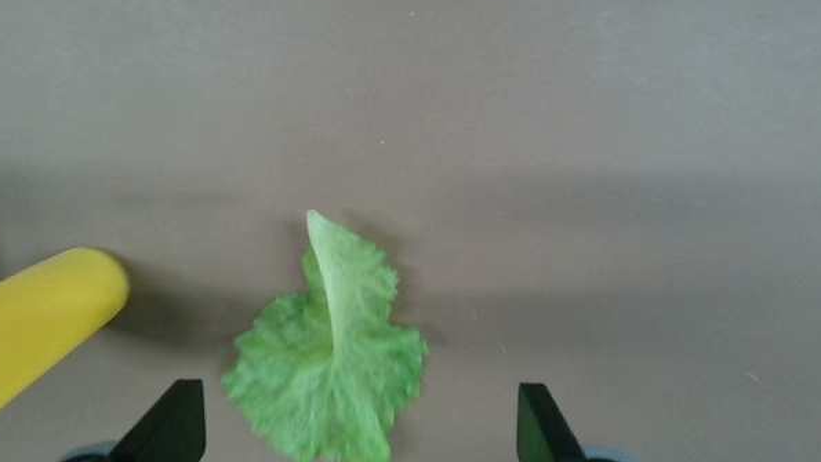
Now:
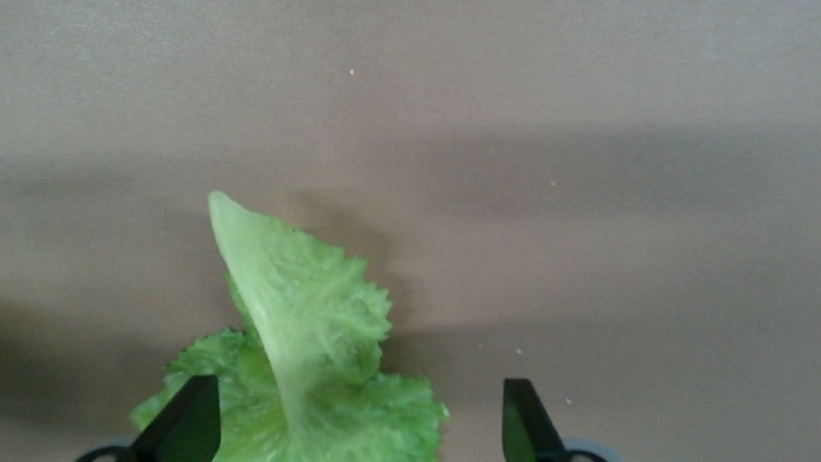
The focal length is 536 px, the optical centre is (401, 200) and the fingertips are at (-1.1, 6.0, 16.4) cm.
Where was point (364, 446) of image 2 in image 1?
[375, 370]
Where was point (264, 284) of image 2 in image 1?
[331, 261]
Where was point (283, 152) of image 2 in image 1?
[339, 186]
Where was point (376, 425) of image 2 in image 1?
[383, 357]
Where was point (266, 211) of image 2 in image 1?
[335, 221]
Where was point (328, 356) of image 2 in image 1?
[360, 307]
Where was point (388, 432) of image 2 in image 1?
[390, 362]
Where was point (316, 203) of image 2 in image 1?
[356, 218]
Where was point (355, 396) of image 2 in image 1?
[373, 335]
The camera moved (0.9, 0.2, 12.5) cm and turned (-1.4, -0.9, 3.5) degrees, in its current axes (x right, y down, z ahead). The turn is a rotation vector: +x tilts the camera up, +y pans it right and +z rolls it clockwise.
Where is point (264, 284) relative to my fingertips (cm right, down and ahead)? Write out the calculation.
Same point in image 1: (331, 261)
Lens distortion: small
Corrected for the turn = (331, 261) rotated by (1.4, 0.9, -3.5) degrees = (343, 252)
Disparity in x = 343 − 264 = 79 px
Pixels from centre = 343 − 401 = -58 px
Depth = (focal length × move right − pixels from centre × move ahead) ÷ disparity = (536 × 0.9 − (-58) × 12.5) ÷ 79 = (482.4 − (-725)) ÷ 79 = 1207.4 ÷ 79 = 15.3 cm
Right of the camera = (x − centre x) × depth ÷ focal length = (264 − 401) × 15.3 ÷ 536 = -3.9 cm
Down from the camera = (y − centre y) × depth ÷ focal length = (284 − 200) × 15.3 ÷ 536 = 2.4 cm
Offset = (right, down, depth) − fingertips = (-3.9, 2.4, 15.3) − (-1.1, 6.0, 16.4) = (-2.8, -3.6, -1.1) cm
Between the fingers? no
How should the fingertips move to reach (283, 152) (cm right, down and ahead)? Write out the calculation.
Same point in image 1: (339, 186)
Lens distortion: small
Corrected for the turn = (339, 186) rotated by (1.4, 0.9, -3.5) degrees = (346, 176)
Disparity in x = 346 − 283 = 63 px
Pixels from centre = 346 − 401 = -55 px
Depth = (focal length × move right − pixels from centre × move ahead) ÷ disparity = (536 × 0.9 − (-55) × 12.5) ÷ 63 = (482.4 − (-687.5)) ÷ 63 = 1169.9 ÷ 63 = 18.6 cm
Right of the camera = (x − centre x) × depth ÷ focal length = (283 − 401) × 18.6 ÷ 536 = -4.1 cm
Down from the camera = (y − centre y) × depth ÷ focal length = (152 − 200) × 18.6 ÷ 536 = -1.7 cm
Offset = (right, down, depth) − fingertips = (-4.1, -1.7, 18.6) − (-1.1, 6.0, 16.4) = (-3.0, -7.7, 2.2) cm
Between the fingers? no
